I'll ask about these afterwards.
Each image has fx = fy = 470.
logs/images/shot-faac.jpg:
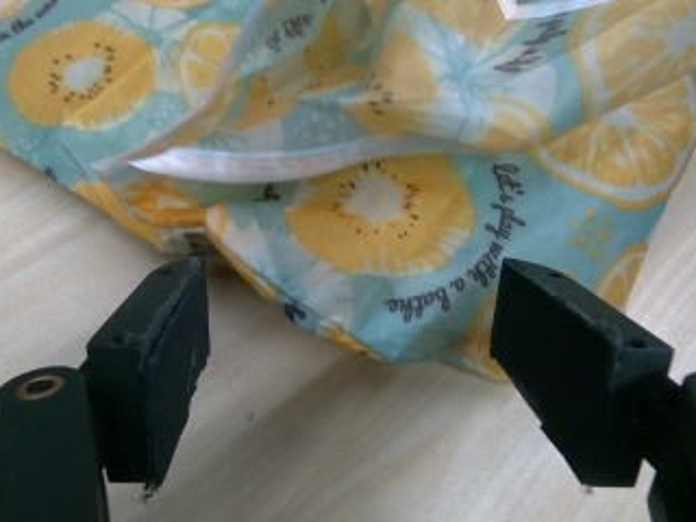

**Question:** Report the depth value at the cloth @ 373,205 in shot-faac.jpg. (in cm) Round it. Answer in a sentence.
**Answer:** The picture puts the cloth @ 373,205 in shot-faac.jpg at a depth of 11 cm.

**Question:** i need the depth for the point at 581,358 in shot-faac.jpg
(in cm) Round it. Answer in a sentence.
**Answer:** Measured from the camera, the point at 581,358 in shot-faac.jpg is 8 cm away.

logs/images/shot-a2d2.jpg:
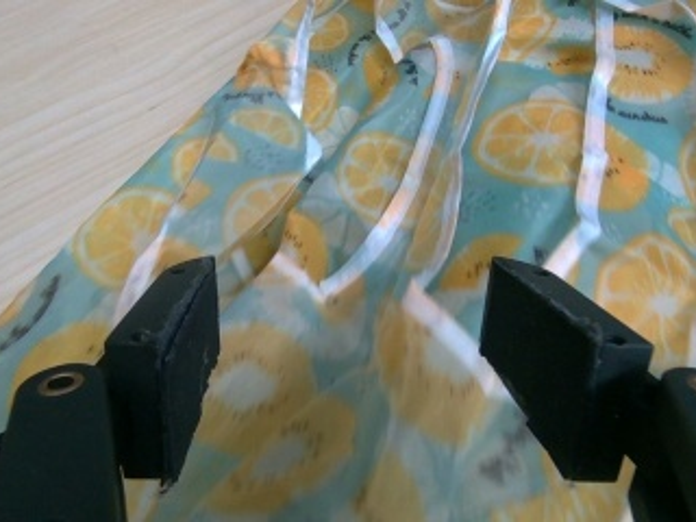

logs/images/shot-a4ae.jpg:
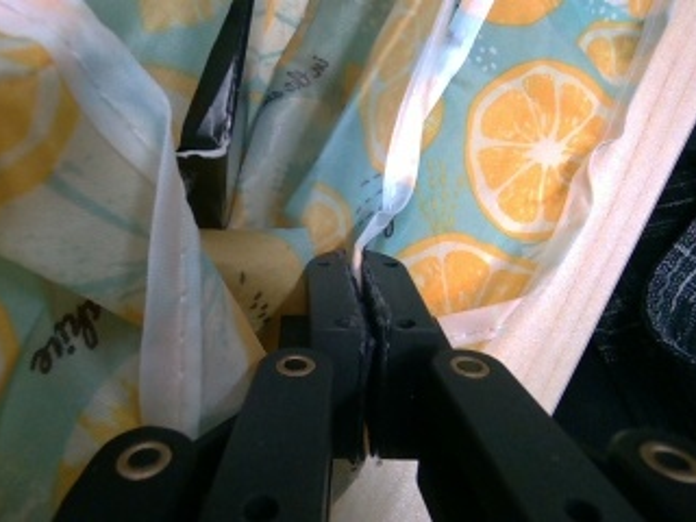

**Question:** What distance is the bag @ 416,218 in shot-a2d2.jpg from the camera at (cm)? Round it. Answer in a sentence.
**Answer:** Looking through the camera, the bag @ 416,218 in shot-a2d2.jpg is about 20 cm away.

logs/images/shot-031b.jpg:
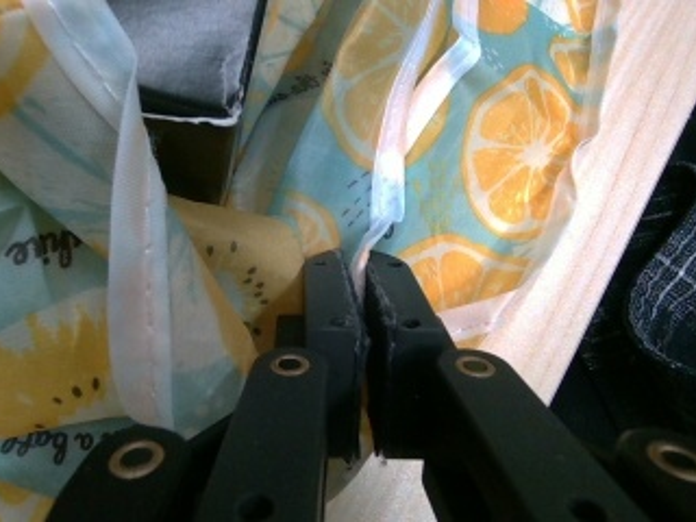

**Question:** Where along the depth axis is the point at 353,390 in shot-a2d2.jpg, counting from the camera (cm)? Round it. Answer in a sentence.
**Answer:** The depth of the point at 353,390 in shot-a2d2.jpg is 17 cm.

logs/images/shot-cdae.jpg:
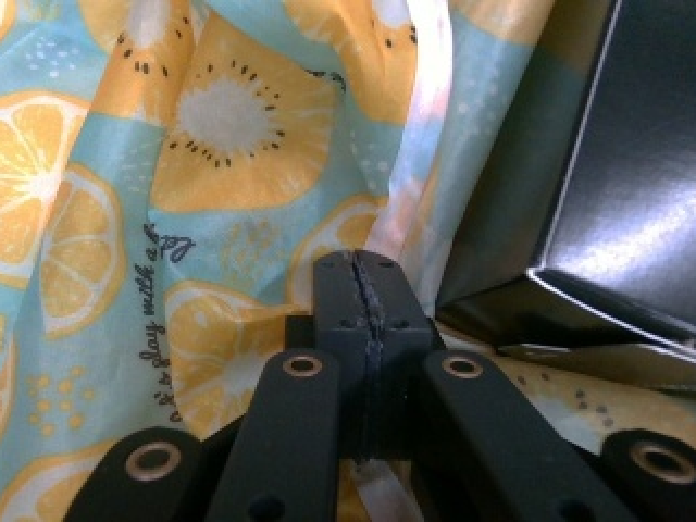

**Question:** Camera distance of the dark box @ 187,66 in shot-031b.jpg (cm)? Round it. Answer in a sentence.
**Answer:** The picture puts the dark box @ 187,66 in shot-031b.jpg at a depth of 8 cm.

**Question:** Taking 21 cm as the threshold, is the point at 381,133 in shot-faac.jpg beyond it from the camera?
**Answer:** no

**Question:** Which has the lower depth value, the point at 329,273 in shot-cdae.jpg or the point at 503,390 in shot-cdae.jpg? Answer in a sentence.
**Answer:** Weighing the point at 329,273 in shot-cdae.jpg against the point at 503,390 in shot-cdae.jpg for camera distance, the nearer is the point at 503,390 in shot-cdae.jpg.

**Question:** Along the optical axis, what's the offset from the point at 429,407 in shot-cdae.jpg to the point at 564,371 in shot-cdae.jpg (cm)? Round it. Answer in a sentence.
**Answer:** The difference in camera distance, the point at 564,371 in shot-cdae.jpg minus the point at 429,407 in shot-cdae.jpg, is 3 cm.

